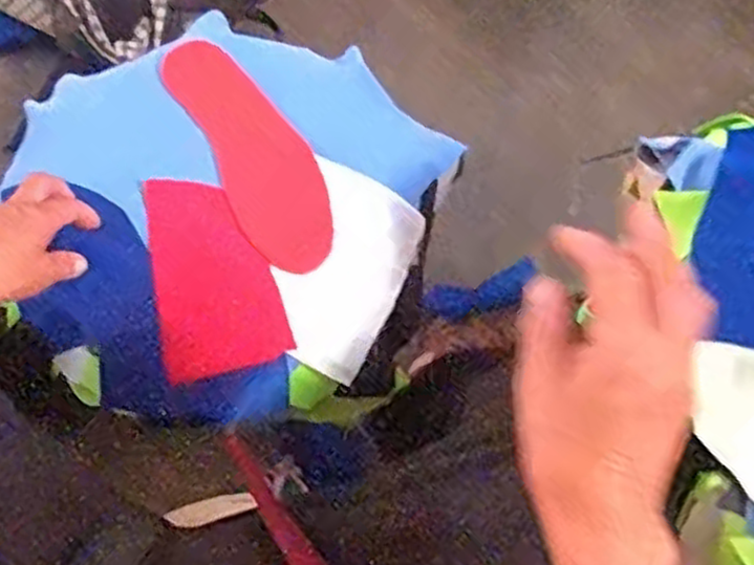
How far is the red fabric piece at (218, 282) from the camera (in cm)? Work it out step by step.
Edge pixels: (181, 181), (229, 374)
True size ≈ 15.8 cm
Apparent size = √((229 − 181)² + (374 − 181)²) = 199 px
Focal length ≈ 790 px
Distance from the camera = focal length × true size ÷ apparent size = 790 × 15.8 ÷ 199 = 62.7 cm
